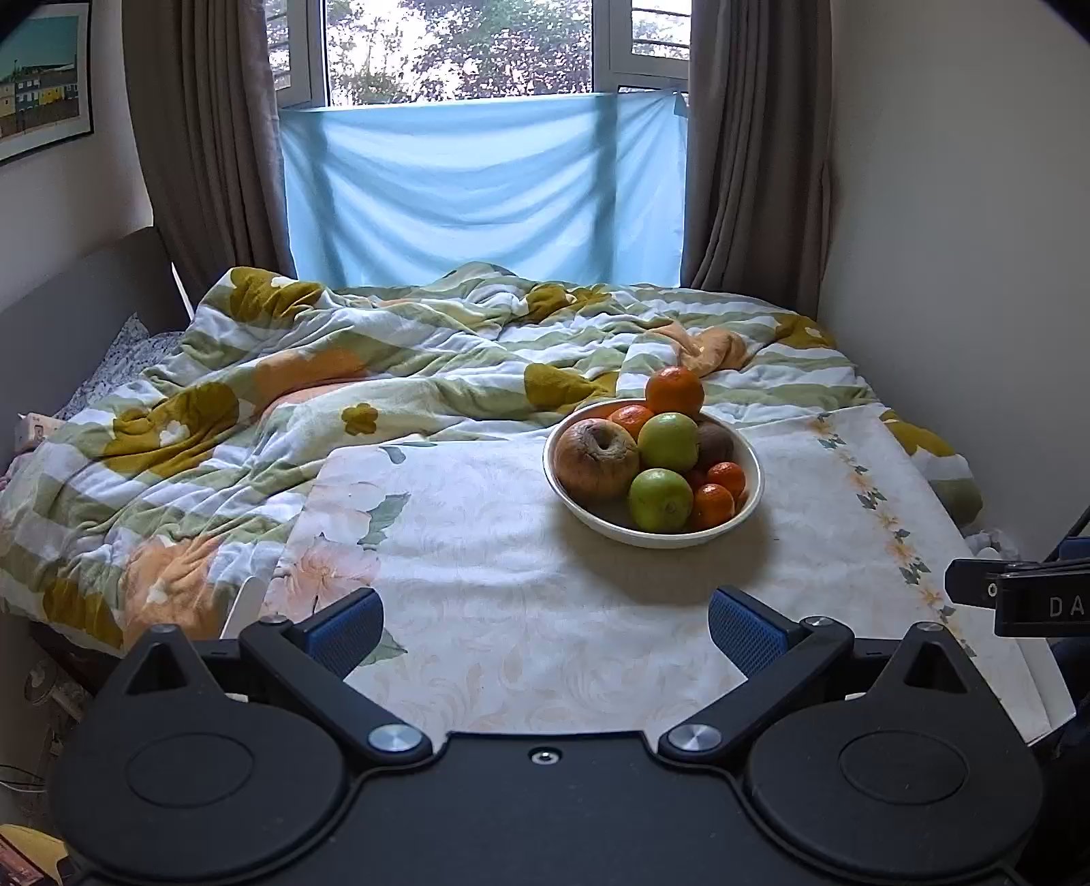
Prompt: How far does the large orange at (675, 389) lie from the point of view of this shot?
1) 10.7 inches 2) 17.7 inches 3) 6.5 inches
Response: 2

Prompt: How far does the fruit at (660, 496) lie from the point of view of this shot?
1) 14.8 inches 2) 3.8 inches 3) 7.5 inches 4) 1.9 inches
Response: 1

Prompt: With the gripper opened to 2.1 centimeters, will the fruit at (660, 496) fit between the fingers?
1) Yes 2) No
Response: 2

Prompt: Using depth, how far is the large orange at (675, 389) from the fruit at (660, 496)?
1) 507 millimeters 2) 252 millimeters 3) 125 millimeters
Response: 3

